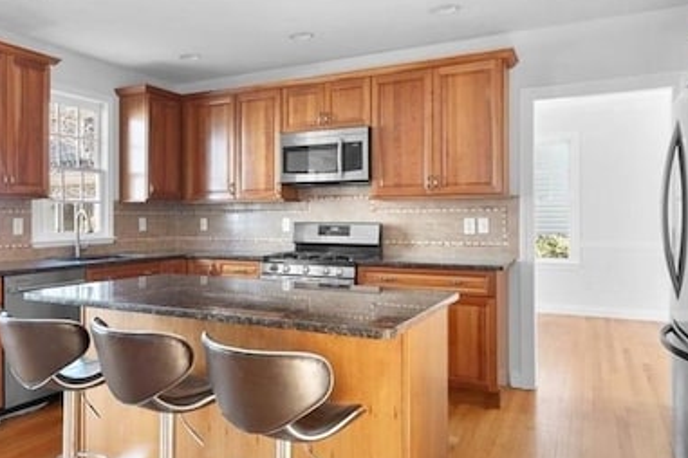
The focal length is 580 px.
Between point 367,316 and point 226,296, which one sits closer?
point 367,316

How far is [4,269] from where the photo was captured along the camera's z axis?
3.23 metres

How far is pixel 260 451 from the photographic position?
2187 mm

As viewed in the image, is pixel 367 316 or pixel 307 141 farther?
pixel 307 141

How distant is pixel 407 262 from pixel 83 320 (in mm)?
2281

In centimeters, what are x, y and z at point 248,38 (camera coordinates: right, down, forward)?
(-73, -145, 435)

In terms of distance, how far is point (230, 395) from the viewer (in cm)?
163

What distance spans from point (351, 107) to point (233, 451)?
304 centimetres

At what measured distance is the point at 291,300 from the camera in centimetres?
215

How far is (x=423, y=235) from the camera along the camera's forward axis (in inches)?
188

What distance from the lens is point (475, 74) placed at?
4237 millimetres

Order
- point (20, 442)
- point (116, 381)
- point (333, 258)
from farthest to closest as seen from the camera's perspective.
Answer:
point (333, 258) > point (20, 442) > point (116, 381)

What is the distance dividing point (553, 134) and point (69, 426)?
699 cm

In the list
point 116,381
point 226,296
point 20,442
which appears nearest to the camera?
point 116,381

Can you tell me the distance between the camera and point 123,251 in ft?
16.3

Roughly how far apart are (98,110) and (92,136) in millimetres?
226

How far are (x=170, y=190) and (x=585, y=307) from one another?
17.5ft

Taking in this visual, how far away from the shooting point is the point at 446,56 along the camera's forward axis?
438 cm

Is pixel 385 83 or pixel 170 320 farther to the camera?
pixel 385 83

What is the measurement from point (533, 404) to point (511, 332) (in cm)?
57

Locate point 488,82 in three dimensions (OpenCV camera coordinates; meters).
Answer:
(0.97, -1.01, 4.21)

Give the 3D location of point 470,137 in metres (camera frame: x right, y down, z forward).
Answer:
(0.86, -0.64, 4.26)

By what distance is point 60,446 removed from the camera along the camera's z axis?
289 centimetres
